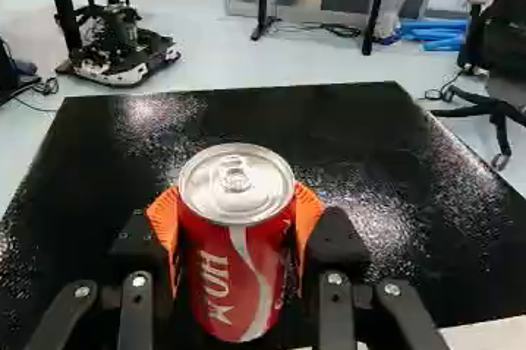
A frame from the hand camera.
* **width of the can (cm):** 4.6
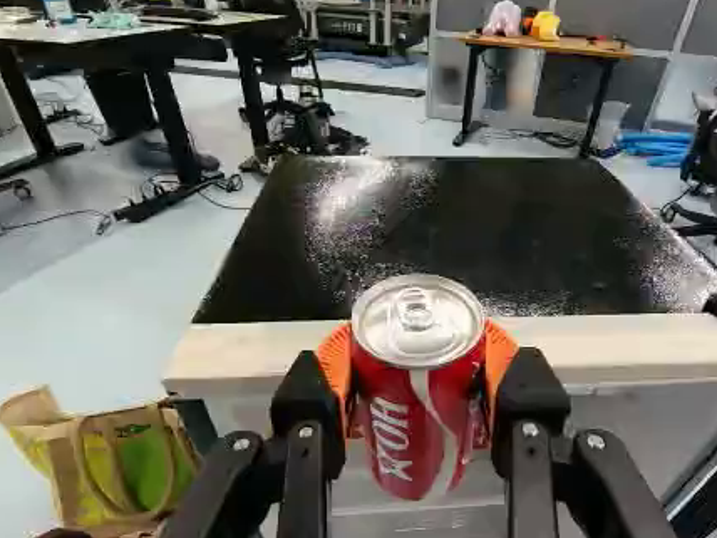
* **width of the red can (cm):** 4.7
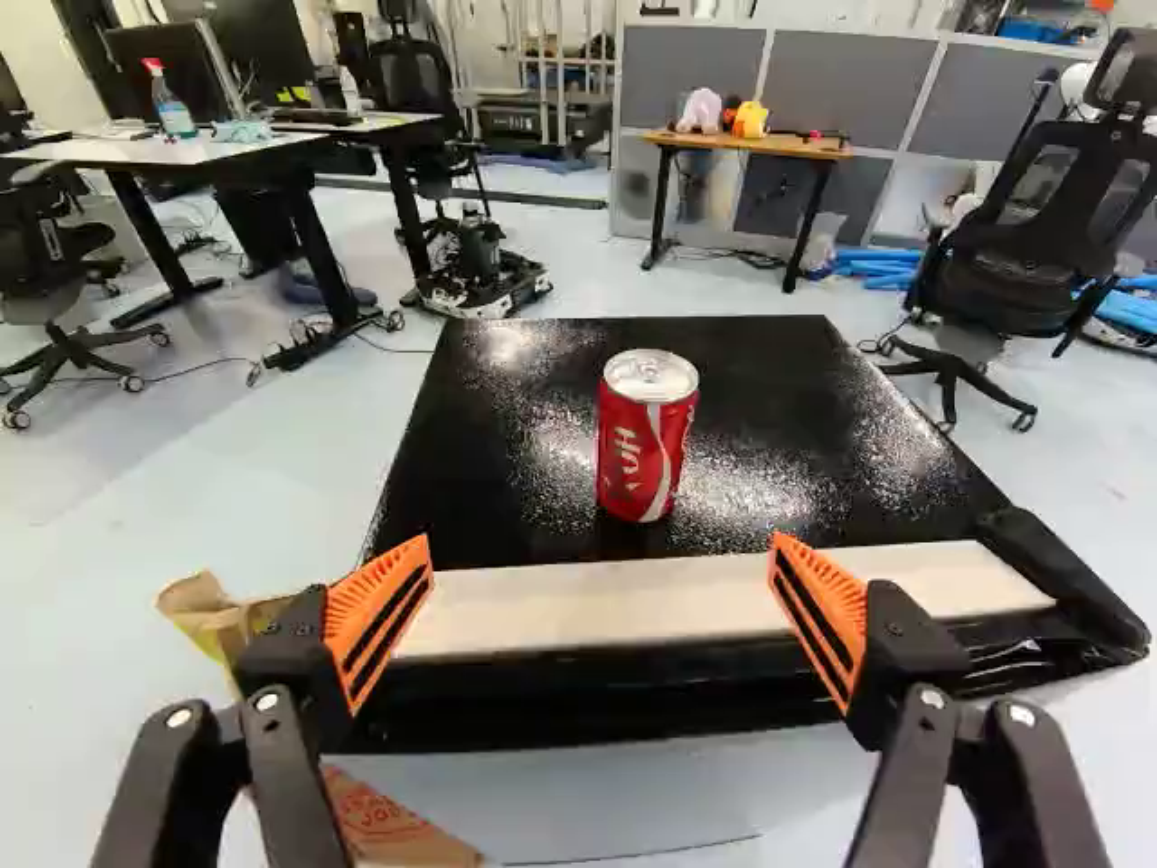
* **width of the red drink can (cm):** 5.7
